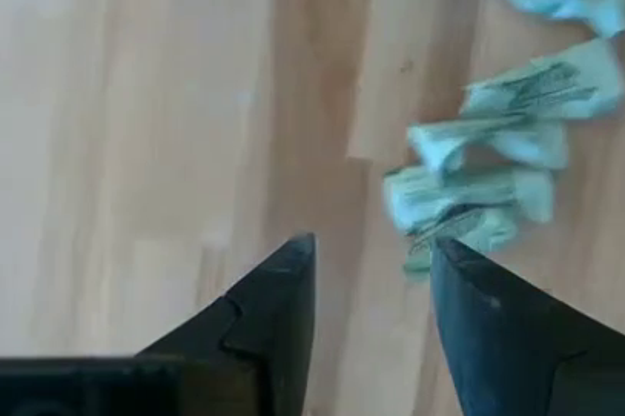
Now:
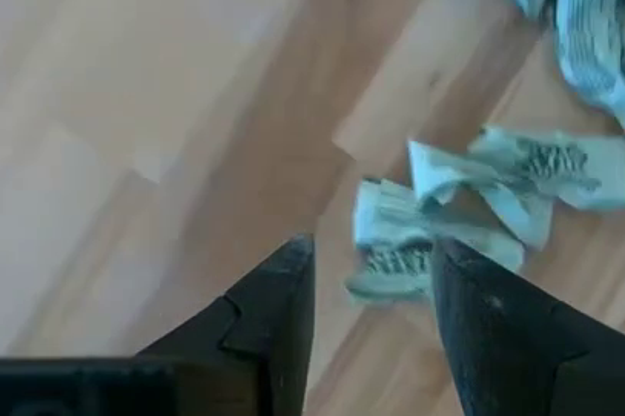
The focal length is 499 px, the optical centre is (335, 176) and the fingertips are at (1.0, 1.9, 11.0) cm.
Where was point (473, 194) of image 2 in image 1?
[483, 147]
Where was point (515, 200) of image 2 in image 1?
[522, 137]
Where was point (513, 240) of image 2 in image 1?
[536, 172]
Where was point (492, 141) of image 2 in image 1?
[479, 96]
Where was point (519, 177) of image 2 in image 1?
[518, 115]
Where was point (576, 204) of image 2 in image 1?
[582, 115]
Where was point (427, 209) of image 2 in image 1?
[446, 179]
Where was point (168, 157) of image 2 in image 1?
[228, 221]
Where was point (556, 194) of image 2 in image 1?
[559, 114]
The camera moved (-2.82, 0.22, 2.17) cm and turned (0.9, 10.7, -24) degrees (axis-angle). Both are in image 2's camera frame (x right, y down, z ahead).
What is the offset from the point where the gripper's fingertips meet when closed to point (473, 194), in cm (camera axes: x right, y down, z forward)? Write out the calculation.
In image 1: (483, 147)
Lens distortion: small
Corrected for the turn = (483, 147) rotated by (-0.9, -10.7, 24) degrees = (386, 197)
Disparity in x = 386 - 473 = -87 px
Pixels from centre = 386 - 335 = 51 px
Depth = (focal length * move right - pixels from centre * move ahead) / disparity = (499 * (-2.82) - 51 * 2.17) / (-87) = (-1407.18 - 110.67) / (-87) = -1517.85 / (-87) = 17.4 cm
Right of the camera = (x - centre x) * depth / focal length = (473 - 335) * 17.4 / 499 = 4.8 cm
Down from the camera = (y - centre y) * depth / focal length = (194 - 176) * 17.4 / 499 = 0.6 cm
Offset = (right, down, depth) - fingertips = (4.8, 0.6, 17.4) - (1.0, 1.9, 11.0) = (3.8, -1.3, 6.4) cm
Between the fingers? no
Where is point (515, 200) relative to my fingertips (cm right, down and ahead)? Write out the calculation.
In image 1: (522, 137)
Lens distortion: small
Corrected for the turn = (522, 137) rotated by (-0.9, -10.7, 24) degrees = (422, 203)
Disparity in x = 422 - 515 = -93 px
Pixels from centre = 422 - 335 = 87 px
Depth = (focal length * move right - pixels from centre * move ahead) / disparity = (499 * (-2.82) - 87 * 2.17) / (-93) = (-1407.18 - 188.79) / (-93) = -1595.97 / (-93) = 17.2 cm
Right of the camera = (x - centre x) * depth / focal length = (515 - 335) * 17.2 / 499 = 6.2 cm
Down from the camera = (y - centre y) * depth / focal length = (200 - 176) * 17.2 / 499 = 0.8 cm
Offset = (right, down, depth) - fingertips = (6.2, 0.8, 17.2) - (1.0, 1.9, 11.0) = (5.2, -1.1, 6.2) cm
Between the fingers? no
